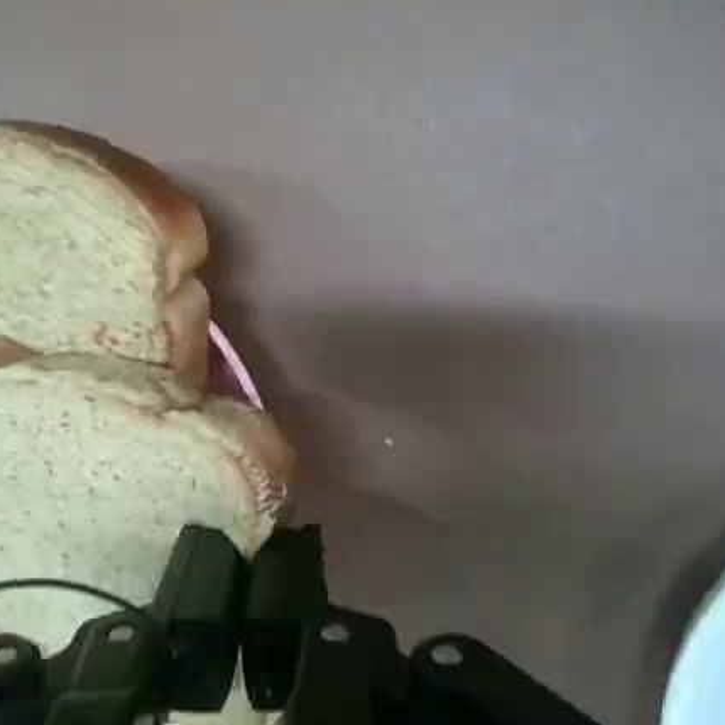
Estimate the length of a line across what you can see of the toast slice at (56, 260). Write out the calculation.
Physical span ~ 5.9 cm
Edges: (37, 350), (83, 133)
Span in the image = sqrt((83 - 37)**2 + (350 - 133)**2) = 222 px
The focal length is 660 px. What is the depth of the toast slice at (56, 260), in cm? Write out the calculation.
Depth = focal length * physical span / span in the image = 660 * 5.9 / 222 = 17.5 cm
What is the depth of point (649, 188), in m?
0.185
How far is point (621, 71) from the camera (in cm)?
18.2
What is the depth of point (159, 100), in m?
0.221
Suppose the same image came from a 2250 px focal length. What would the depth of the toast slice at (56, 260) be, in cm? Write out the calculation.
Depth = focal length * physical span / span in the image = 2250 * 5.9 / 222 = 59.8 cm
